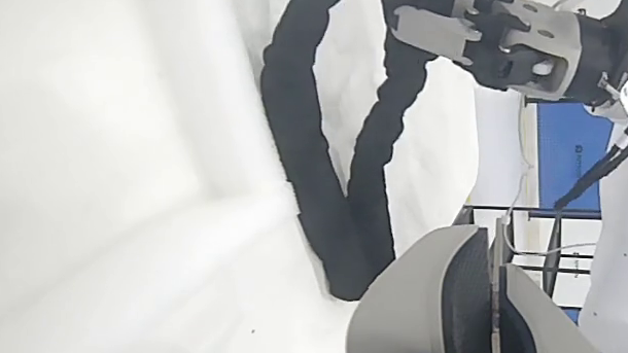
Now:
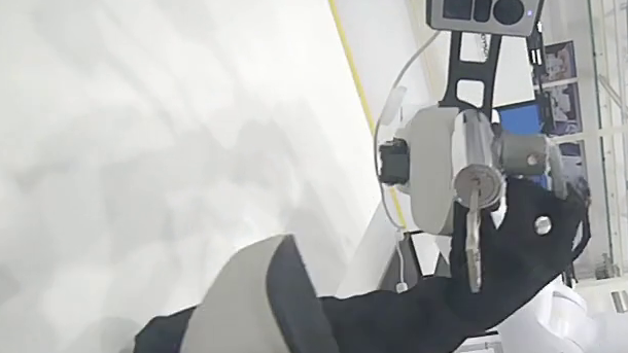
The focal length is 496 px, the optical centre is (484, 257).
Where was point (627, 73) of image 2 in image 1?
out of view
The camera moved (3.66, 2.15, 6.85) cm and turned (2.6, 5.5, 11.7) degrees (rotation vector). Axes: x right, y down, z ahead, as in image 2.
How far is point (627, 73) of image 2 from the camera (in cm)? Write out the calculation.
Same point in image 1: out of view, so can't triangulate
Depth ≈ 514.2 cm
